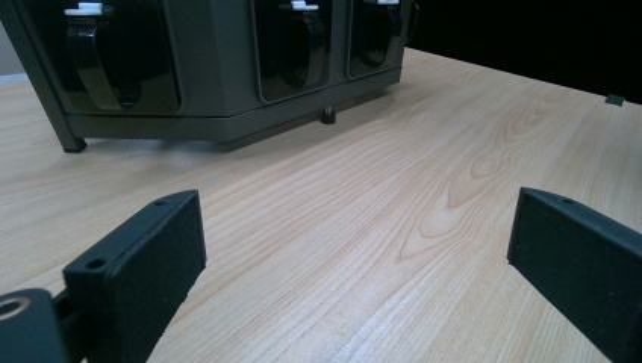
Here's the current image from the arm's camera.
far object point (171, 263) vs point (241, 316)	point (241, 316)
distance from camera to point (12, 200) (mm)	210
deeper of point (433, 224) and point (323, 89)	point (323, 89)
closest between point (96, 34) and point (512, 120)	point (96, 34)
